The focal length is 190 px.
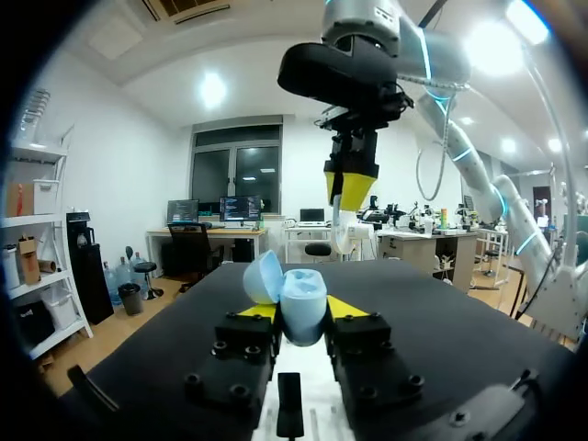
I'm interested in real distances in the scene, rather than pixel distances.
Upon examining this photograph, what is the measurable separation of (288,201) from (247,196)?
0.62 metres

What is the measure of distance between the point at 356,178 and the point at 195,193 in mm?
3349

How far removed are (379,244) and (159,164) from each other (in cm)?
311.0

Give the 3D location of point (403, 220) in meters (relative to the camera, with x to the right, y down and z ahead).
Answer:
(1.345, -0.046, 2.323)

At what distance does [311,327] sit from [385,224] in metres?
1.82

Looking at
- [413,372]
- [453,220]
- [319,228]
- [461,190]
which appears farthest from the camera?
[461,190]

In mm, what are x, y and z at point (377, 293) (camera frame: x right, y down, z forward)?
(171, 159, 402)

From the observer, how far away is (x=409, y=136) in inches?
100.77

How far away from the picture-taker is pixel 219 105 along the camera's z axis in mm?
2191

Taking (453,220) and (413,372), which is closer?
(413,372)

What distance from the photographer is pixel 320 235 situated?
2347mm

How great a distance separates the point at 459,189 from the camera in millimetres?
2546

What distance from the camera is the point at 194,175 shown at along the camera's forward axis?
2.88 m

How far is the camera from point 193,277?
2257 mm

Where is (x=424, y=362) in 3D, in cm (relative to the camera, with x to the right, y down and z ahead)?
(15.3, 17.3, 15.8)

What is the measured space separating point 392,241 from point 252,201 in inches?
67.65

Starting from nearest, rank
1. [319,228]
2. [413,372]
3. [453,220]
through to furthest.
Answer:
[413,372] < [453,220] < [319,228]

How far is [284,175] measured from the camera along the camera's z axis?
2762 mm

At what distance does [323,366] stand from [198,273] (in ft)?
6.04

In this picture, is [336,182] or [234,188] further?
[234,188]

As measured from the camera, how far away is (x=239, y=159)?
2869 mm

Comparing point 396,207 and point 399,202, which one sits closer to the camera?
point 396,207

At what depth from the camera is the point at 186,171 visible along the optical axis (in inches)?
111.09
